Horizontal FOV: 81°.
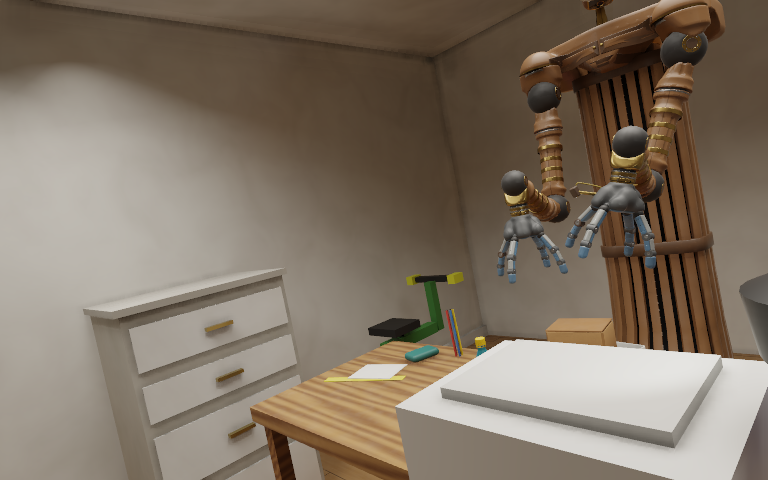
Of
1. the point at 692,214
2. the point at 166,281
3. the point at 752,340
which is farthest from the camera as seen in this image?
the point at 752,340

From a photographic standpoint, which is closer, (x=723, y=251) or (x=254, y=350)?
(x=254, y=350)

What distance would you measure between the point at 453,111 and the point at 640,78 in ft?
8.56

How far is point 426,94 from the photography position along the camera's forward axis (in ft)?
13.52

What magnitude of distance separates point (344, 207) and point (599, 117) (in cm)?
197.9

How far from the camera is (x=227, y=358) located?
2.02 metres

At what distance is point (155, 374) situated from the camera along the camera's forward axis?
72.05 inches

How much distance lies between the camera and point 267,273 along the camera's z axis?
7.144 feet

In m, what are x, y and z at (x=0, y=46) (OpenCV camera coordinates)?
(-1.789, -0.903, 2.113)

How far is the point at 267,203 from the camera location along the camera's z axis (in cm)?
295.3

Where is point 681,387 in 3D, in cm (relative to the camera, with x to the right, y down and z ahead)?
(41.5, 20.6, 63.2)

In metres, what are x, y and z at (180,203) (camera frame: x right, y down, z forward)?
(-1.162, -0.208, 2.588)

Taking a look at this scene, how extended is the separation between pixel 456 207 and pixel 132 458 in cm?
313.4

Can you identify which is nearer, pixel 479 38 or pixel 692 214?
pixel 692 214

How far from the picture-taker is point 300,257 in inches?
121.27

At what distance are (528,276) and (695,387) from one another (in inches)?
133.32

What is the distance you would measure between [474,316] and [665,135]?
3034 mm

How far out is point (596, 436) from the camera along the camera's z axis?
1.934 ft

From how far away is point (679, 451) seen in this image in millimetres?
526

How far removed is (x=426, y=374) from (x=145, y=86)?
2202mm

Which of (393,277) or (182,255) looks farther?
(393,277)

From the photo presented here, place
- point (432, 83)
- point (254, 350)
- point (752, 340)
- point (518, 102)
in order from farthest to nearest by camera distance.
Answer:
1. point (432, 83)
2. point (518, 102)
3. point (752, 340)
4. point (254, 350)

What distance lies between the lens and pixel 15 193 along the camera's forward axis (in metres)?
2.10
